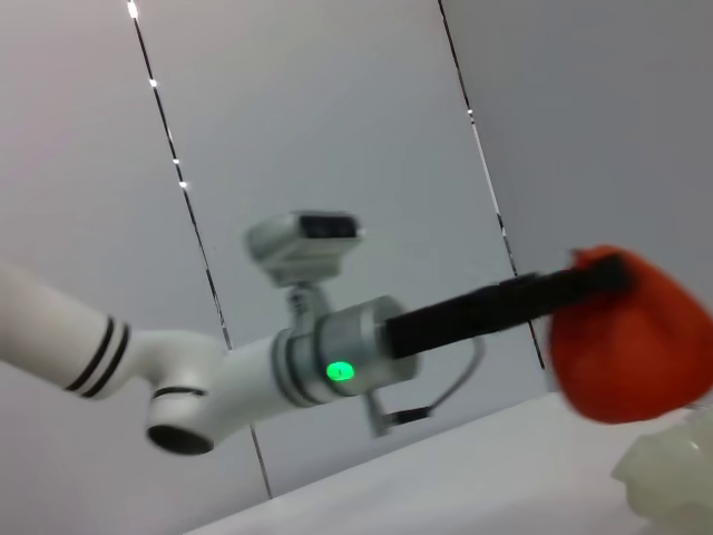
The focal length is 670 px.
[INFO] the surface at (281,73) depth from viewpoint (centimetres): 88.8
[INFO] the surface at (618,428) vs the surface at (246,186) nearer camera: surface at (618,428)
[INFO] measured distance the surface at (686,137) to the surface at (61,468) (centimetres): 74.9
[INFO] depth reading for the surface at (74,184) (centimetres): 81.0
